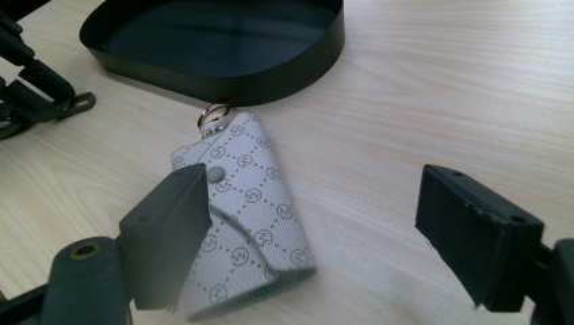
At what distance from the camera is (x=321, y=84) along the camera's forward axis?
0.737 ft

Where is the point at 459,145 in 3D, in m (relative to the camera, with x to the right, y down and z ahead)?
(0.101, -0.010, 0.170)

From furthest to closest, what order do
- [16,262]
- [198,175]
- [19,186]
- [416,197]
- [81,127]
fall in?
[81,127], [19,186], [16,262], [416,197], [198,175]

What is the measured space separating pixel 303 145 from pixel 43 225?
18.8 cm

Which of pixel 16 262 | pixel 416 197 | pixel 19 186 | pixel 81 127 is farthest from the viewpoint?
pixel 81 127

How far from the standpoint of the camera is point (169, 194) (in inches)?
3.01

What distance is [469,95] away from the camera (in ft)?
0.62

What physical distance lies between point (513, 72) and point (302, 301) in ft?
0.64

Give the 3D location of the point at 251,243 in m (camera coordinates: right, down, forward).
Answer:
(-0.017, 0.038, 0.139)

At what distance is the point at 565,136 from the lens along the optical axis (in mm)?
160

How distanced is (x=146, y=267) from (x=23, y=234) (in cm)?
20.5

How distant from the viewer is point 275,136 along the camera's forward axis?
204mm

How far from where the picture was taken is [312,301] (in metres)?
0.14

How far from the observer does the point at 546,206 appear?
5.57 inches

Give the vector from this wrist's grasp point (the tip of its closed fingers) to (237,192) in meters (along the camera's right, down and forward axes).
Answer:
(-0.034, 0.009, 0.039)

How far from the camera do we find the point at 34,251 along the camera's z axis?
0.628ft

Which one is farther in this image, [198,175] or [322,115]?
[322,115]

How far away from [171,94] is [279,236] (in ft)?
0.60

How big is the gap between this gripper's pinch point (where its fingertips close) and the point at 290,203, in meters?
0.04

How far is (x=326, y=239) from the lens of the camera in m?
0.15

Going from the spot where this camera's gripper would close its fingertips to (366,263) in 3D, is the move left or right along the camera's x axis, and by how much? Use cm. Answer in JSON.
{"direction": "right", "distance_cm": 3.0}

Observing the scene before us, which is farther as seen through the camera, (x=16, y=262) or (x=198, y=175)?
(x=16, y=262)

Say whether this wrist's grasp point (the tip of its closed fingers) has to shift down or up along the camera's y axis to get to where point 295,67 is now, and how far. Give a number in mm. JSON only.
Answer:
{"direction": "up", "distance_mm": 74}

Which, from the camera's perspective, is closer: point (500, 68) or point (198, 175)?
point (198, 175)

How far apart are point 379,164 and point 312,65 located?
9.1cm

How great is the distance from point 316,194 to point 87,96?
0.25 metres

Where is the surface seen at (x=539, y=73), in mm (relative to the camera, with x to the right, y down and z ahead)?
(162, -57, 187)
